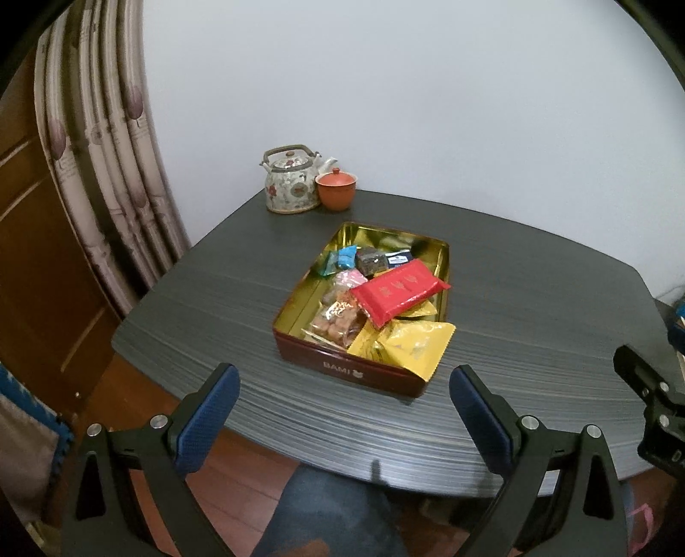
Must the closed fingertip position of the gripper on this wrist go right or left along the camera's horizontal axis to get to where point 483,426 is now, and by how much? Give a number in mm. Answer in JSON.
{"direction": "right", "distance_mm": 49}

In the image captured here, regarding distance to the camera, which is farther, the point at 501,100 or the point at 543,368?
the point at 501,100

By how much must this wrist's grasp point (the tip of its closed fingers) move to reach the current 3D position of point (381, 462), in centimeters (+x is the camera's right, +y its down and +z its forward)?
(3.6, 13.0, 8.0)

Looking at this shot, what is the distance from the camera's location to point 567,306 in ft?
1.118

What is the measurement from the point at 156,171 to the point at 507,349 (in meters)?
1.148

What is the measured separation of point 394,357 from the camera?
238 mm

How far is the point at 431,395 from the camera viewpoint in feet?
0.853

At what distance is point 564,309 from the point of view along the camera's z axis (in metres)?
0.337

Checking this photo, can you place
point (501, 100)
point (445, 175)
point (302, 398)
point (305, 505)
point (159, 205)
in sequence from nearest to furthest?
point (305, 505)
point (302, 398)
point (501, 100)
point (445, 175)
point (159, 205)

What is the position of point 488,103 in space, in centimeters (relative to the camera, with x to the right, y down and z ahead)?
(30.4, -39.1, 39.0)

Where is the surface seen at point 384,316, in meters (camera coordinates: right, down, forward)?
(0.043, 0.029, 0.278)

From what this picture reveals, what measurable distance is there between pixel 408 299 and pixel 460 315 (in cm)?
10.6

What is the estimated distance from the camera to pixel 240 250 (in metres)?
0.457

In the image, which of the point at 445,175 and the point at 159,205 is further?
the point at 159,205

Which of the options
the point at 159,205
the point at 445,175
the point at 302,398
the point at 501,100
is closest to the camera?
the point at 302,398

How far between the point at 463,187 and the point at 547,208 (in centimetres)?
22.9

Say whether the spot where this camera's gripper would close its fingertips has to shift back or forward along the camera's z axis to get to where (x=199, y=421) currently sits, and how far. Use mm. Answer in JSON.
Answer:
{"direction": "back", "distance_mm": 61}

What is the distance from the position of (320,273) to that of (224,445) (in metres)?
0.697

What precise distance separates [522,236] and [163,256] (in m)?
1.218

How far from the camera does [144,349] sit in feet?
0.966

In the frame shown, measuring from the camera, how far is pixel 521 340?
302 millimetres

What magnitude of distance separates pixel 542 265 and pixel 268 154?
65.3cm

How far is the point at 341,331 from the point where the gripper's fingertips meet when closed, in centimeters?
14.3

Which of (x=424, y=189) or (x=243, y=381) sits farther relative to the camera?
(x=424, y=189)

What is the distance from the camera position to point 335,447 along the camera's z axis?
22.4 centimetres

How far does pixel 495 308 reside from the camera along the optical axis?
13.63 inches

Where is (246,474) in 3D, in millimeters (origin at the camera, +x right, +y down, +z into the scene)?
(-293, 557, 614)
